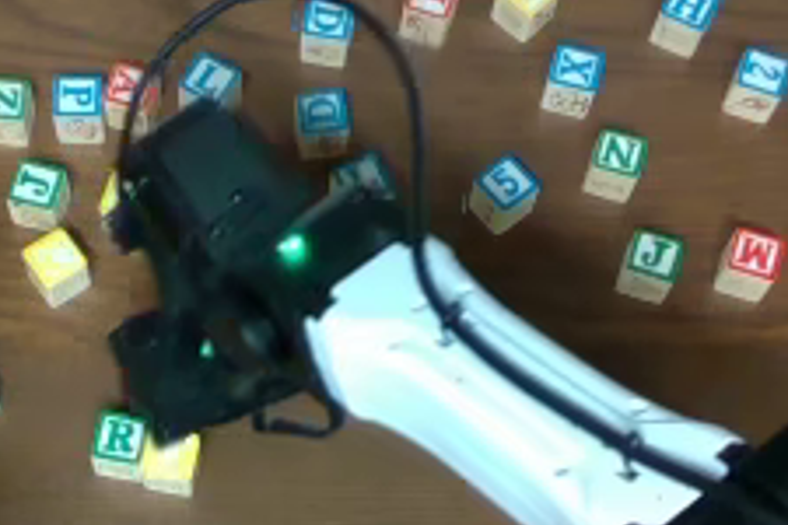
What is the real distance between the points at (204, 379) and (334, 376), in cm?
17.2
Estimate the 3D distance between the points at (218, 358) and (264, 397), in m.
0.06
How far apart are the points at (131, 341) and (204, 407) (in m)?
0.05
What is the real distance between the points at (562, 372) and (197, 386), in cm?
27.6
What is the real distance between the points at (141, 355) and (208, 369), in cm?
4.1
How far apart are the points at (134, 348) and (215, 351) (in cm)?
5.7
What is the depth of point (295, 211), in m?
0.70
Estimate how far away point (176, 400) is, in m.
0.80
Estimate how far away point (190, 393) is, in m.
0.81
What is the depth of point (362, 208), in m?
0.65
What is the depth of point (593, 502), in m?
0.52
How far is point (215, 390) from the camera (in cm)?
79.4
